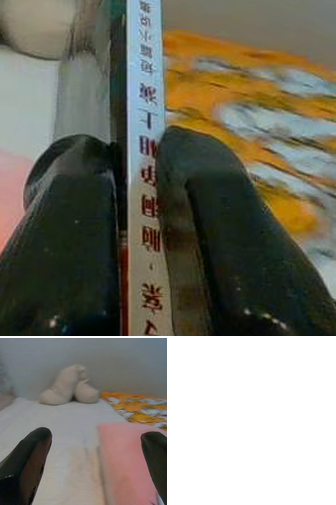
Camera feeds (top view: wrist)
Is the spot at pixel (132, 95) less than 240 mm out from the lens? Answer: yes
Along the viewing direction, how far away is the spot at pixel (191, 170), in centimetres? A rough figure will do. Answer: 8 cm
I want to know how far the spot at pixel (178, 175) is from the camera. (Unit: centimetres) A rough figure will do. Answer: 8 cm
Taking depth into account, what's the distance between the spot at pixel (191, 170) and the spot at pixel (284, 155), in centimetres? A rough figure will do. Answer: 64 cm
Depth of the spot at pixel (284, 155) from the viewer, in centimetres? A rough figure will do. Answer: 70 cm
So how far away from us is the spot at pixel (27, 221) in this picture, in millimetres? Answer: 69 mm
